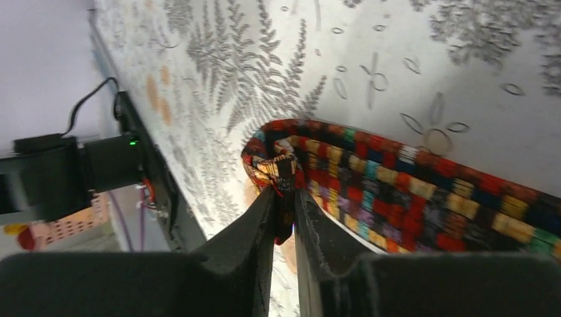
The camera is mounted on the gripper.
Please tell me the depth of the point at (62, 174) as seen from the camera. Measure in inches. -> 14.0 inches
the depth at the point at (115, 208)? Measure in inches. -> 30.8 inches
Say the depth of the point at (375, 224). Measure in inches. -> 5.3 inches
I'd like the distance from the camera to the point at (385, 162). Measure in inches. -> 5.0 inches
